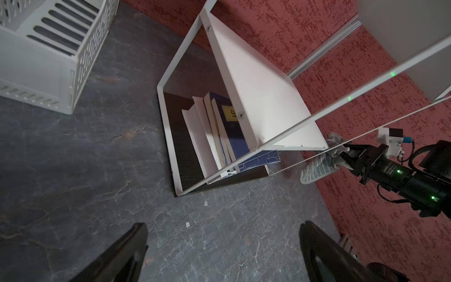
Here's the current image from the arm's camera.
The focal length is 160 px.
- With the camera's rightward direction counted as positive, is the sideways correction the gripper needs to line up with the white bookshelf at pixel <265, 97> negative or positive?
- positive
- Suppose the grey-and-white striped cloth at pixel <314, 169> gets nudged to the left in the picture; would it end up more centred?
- yes
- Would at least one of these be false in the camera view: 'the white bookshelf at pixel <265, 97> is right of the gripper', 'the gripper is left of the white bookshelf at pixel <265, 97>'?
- no
